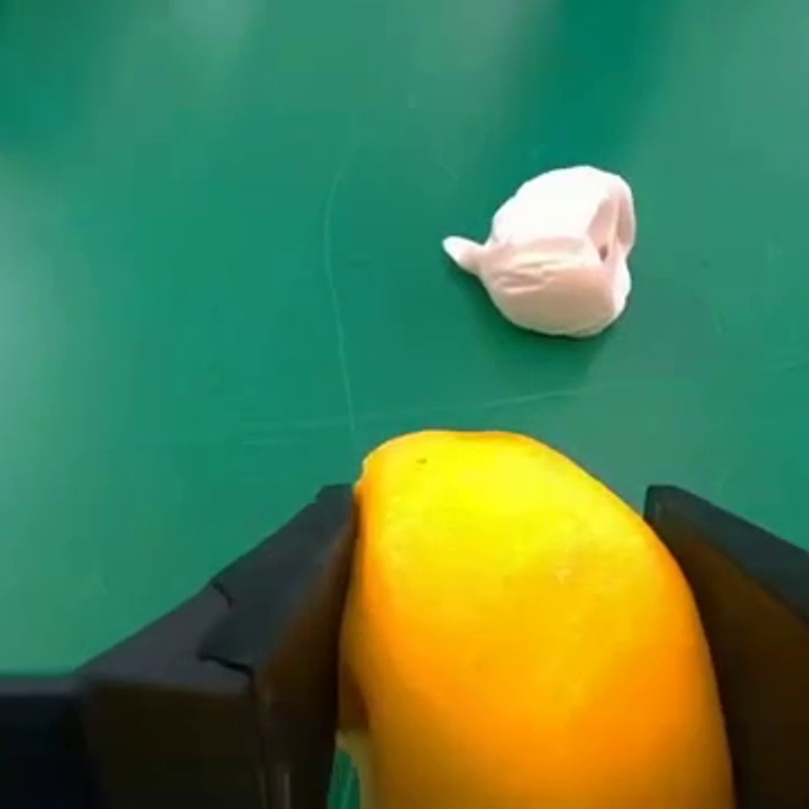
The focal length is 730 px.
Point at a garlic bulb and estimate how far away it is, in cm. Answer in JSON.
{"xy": [558, 248], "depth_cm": 14.4}
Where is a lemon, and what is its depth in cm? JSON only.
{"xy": [504, 596], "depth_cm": 8.2}
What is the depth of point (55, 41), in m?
0.219
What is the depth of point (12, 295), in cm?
17.1
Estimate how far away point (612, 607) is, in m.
0.081
